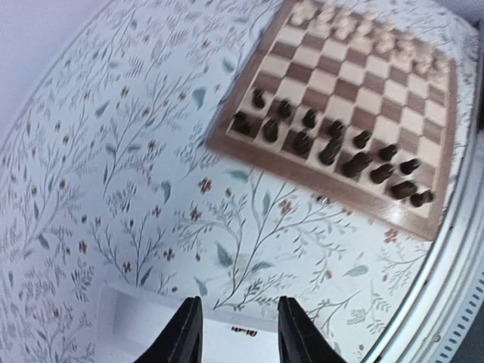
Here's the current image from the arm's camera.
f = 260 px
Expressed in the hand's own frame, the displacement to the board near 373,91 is 16.2 cm to the right, 6.5 cm up and 23.1 cm forward.
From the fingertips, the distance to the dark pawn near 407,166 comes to 24.2 cm.
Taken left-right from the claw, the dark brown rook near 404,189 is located 16.1 cm to the right.
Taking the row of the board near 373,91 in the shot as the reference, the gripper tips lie below it.
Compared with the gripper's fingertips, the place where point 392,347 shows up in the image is lower.
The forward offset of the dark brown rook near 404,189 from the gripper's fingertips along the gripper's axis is 13.1 cm.
